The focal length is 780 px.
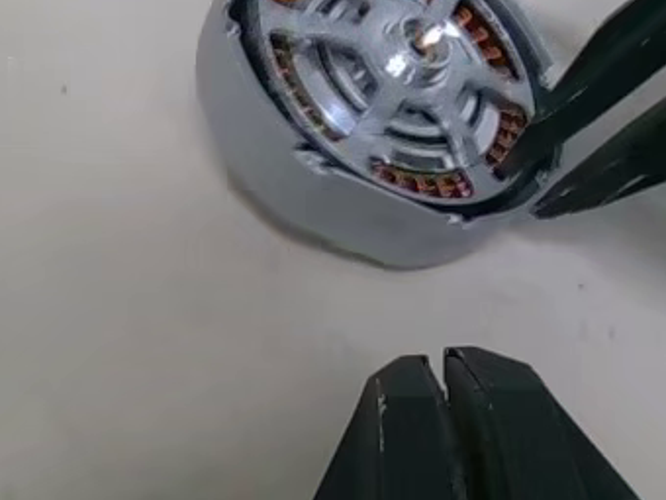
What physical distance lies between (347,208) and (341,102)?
2.3 centimetres

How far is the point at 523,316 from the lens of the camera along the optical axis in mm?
185

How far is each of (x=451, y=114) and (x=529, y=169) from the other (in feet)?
0.08

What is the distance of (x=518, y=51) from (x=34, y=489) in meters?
0.15

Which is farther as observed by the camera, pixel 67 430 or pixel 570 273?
pixel 570 273

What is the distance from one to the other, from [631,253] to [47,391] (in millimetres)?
151

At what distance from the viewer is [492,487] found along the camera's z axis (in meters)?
0.07

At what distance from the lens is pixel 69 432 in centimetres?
13.2

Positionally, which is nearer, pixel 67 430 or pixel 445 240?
pixel 67 430

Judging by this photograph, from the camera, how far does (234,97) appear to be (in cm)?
16.0

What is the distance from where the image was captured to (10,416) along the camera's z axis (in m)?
0.13

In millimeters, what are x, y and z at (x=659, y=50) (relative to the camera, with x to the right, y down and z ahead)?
(70, -43, 166)

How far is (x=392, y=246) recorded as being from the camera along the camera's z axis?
0.566 ft

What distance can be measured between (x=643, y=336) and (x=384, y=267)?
7.2 centimetres

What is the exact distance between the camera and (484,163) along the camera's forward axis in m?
0.18

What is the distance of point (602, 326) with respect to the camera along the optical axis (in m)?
0.19

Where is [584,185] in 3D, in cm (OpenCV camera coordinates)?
(6.0, -1.5, 18.6)

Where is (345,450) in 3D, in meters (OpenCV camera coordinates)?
(0.001, 0.021, 0.080)

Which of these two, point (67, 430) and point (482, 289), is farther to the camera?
point (482, 289)

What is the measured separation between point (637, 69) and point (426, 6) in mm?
52

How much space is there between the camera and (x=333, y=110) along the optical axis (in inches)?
6.56
